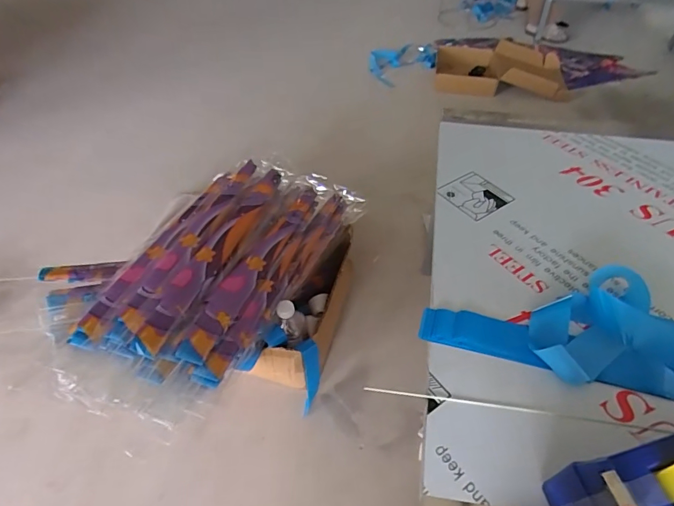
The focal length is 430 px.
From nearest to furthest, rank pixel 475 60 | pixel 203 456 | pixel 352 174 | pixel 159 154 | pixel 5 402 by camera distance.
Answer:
pixel 203 456, pixel 5 402, pixel 352 174, pixel 159 154, pixel 475 60

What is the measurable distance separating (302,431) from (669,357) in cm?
65.0

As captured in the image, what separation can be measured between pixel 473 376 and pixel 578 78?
6.763 feet

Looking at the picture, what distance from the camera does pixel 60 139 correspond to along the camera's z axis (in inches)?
65.16

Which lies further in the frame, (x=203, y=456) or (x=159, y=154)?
(x=159, y=154)

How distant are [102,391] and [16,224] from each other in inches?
38.66

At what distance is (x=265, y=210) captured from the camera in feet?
2.997

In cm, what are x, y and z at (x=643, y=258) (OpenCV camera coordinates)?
(42.3, 0.8, 56.4)

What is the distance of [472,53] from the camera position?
191.4 centimetres

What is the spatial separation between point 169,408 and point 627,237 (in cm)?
72.4

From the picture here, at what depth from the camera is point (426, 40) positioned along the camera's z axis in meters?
2.239

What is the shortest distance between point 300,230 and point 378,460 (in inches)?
19.17

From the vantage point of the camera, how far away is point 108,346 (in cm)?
68.1

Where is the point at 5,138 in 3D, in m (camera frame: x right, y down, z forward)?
(-1.229, -0.424, 1.654)

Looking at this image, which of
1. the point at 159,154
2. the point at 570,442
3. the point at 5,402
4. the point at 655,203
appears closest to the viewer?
the point at 570,442

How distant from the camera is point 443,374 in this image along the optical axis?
1.479 ft

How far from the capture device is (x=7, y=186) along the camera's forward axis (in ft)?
4.962

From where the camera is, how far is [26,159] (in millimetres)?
1603

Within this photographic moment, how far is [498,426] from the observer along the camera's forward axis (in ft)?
1.362

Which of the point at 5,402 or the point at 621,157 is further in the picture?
the point at 5,402

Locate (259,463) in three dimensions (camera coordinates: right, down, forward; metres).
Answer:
(-0.148, 0.405, 0.830)

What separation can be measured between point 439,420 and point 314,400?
53.4 cm

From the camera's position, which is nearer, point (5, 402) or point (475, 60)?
point (5, 402)
